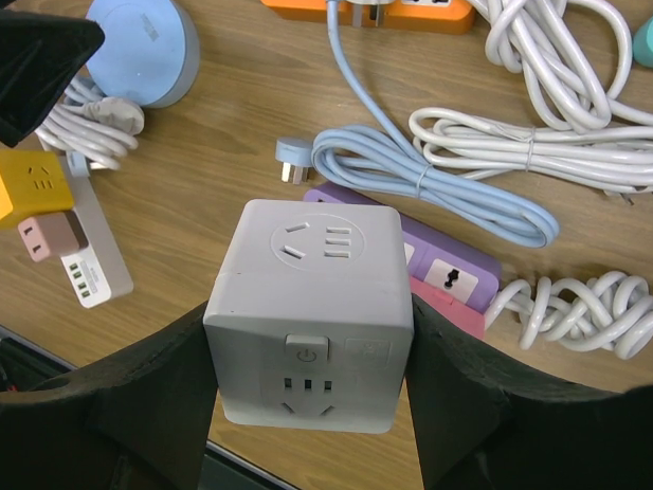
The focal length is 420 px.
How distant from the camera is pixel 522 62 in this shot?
0.27 meters

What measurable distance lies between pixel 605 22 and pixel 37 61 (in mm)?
344

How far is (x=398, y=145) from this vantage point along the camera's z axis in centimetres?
31.0

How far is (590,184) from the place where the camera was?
0.868 ft

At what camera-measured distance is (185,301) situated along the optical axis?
16.97 inches

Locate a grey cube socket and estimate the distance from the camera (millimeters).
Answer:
(313,258), 131 millimeters

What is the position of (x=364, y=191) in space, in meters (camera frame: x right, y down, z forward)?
(0.031, -0.044, 0.343)

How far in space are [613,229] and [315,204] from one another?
0.813 feet

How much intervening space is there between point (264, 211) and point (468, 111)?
0.22 meters

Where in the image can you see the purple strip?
(454, 273)

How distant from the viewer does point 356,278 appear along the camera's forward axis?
124mm

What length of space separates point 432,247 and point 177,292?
0.889ft

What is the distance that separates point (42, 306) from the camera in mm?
510

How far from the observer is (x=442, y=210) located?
1.076 feet

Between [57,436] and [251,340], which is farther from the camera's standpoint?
[251,340]

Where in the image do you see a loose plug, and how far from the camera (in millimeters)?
(292, 162), 330 millimeters

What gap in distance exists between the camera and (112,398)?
0.07 metres

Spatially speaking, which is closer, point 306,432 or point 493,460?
point 493,460

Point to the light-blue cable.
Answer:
(432, 194)

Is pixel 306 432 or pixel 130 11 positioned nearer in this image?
pixel 130 11

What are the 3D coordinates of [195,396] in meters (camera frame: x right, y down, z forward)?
(-0.036, 0.041, 0.113)
